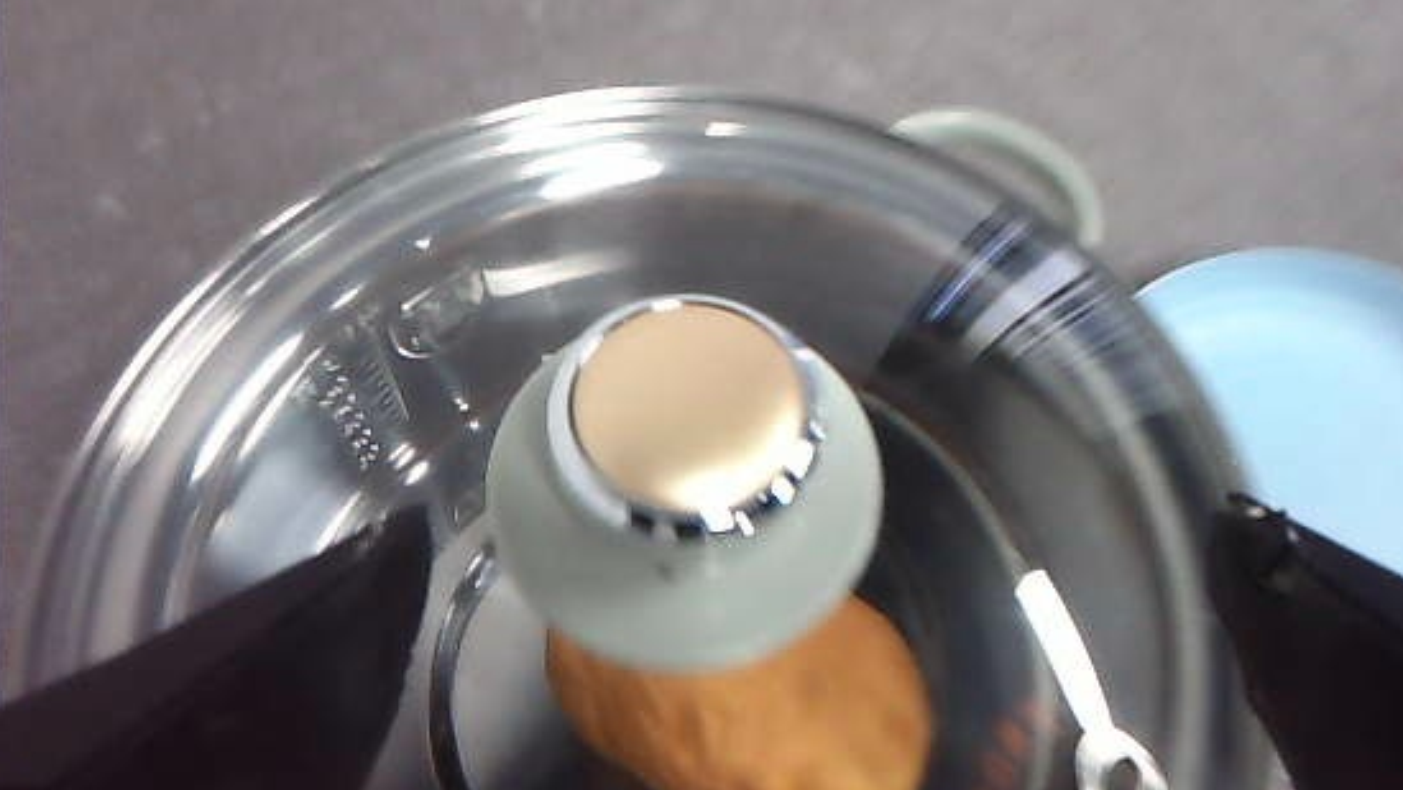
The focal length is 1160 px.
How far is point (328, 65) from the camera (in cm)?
47.9
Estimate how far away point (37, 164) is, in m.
0.44
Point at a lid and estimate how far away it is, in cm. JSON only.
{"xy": [328, 389], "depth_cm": 27.3}
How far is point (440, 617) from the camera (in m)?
0.32
